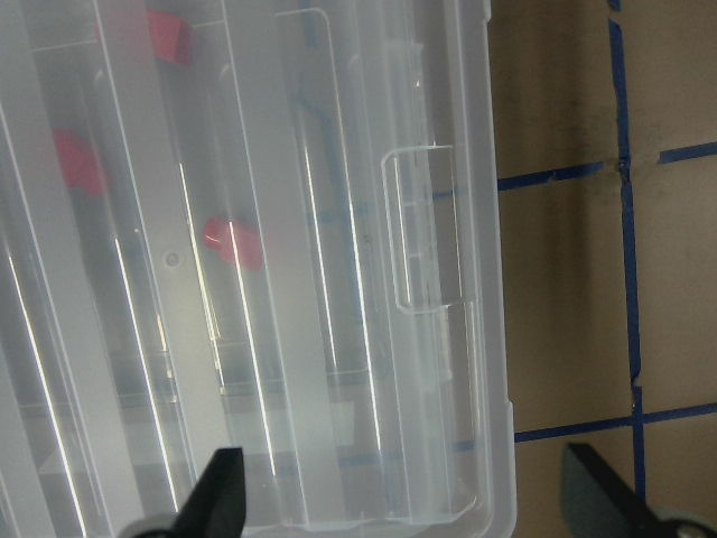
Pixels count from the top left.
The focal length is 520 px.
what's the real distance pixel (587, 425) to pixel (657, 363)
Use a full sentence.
Pixel (587, 425) and pixel (657, 363) are 0.084 m apart.
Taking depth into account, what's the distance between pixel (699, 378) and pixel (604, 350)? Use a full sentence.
Taking depth into account, pixel (699, 378) and pixel (604, 350) are 0.094 m apart.
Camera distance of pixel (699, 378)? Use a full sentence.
Measured from the camera, pixel (699, 378) is 0.471 m away.
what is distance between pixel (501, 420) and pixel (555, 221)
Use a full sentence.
Measured in 3D, the distance from pixel (501, 420) to pixel (555, 221) is 0.206 m.
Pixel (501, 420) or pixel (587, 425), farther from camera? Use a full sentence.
Between pixel (501, 420) and pixel (587, 425), the object deeper in the scene is pixel (587, 425).
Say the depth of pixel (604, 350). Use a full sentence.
Seen from the camera, pixel (604, 350) lies at a depth of 0.466 m.
